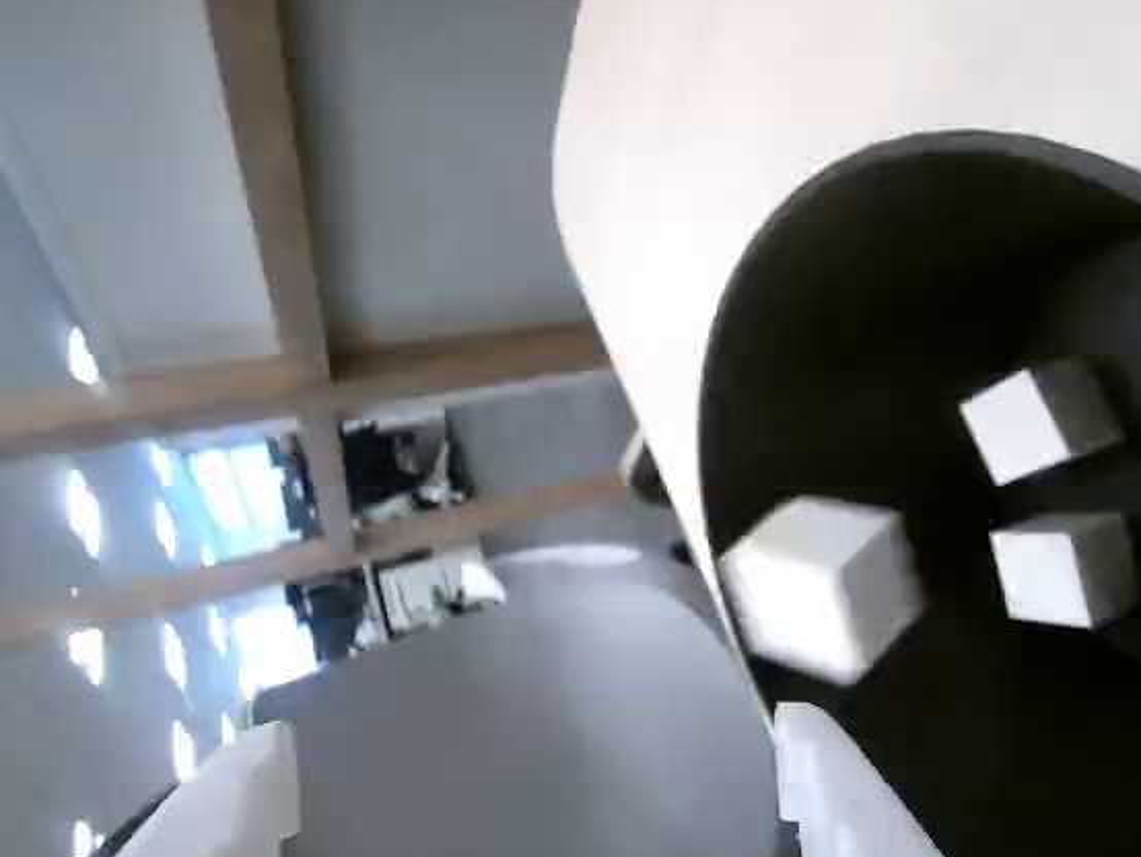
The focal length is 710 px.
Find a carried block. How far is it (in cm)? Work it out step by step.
Location: (1045, 419)
Edge pixels: (1020, 370), (1058, 464)
Size in the image = √((1058 − 1020)² + (464 − 370)²) = 101 px
Real size ≈ 2.5 cm
Distance from the camera = focal length × real size ÷ size in the image = 710 × 2.5 ÷ 101 = 17.6 cm
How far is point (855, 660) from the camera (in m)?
0.17
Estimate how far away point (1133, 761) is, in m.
0.17
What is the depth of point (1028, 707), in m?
0.19
